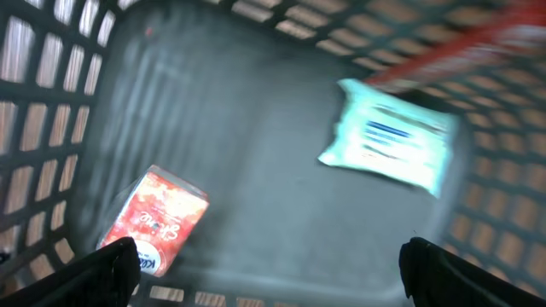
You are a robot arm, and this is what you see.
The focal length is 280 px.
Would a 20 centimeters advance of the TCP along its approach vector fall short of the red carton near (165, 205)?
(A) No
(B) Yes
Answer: A
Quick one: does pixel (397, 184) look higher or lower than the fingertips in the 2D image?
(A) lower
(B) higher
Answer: B
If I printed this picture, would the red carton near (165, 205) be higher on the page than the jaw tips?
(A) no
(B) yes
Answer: B
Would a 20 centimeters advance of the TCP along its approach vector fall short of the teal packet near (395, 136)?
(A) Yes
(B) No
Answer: B
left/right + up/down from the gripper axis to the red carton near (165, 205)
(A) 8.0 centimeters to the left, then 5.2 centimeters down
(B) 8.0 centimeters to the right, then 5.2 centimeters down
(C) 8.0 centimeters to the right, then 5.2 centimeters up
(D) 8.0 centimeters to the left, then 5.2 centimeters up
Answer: A
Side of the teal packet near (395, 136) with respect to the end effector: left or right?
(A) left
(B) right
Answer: B
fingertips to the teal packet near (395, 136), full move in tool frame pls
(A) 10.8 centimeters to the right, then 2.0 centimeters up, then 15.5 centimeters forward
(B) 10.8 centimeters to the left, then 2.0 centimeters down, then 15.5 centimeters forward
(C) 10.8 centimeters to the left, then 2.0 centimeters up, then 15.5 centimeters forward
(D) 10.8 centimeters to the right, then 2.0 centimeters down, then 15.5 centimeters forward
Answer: D
